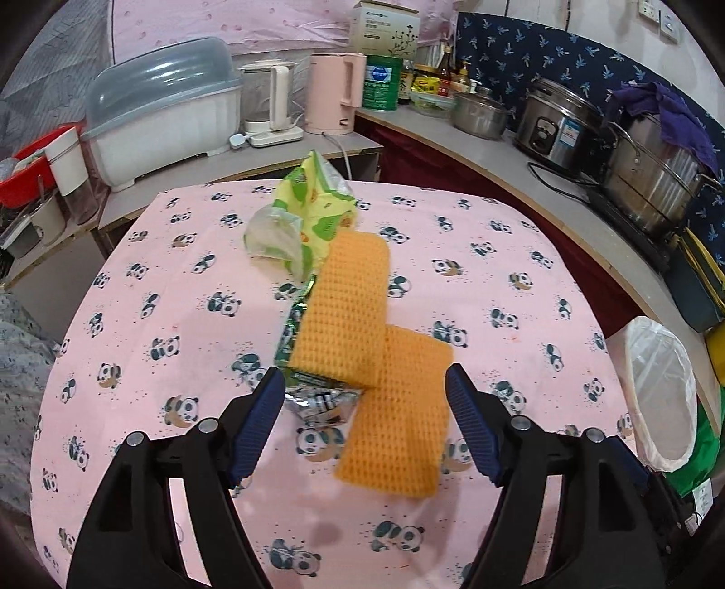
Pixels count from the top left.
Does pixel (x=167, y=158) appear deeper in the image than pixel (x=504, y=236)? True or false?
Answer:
True.
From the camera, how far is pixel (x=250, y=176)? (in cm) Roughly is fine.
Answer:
51
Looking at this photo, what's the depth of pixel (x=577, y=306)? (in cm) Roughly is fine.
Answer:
29
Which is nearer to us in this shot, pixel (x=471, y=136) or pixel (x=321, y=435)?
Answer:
pixel (x=321, y=435)
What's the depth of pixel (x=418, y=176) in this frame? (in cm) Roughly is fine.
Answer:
69
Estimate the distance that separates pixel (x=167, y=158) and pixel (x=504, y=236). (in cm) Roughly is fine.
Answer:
70
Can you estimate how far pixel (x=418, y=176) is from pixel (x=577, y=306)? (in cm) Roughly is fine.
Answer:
53
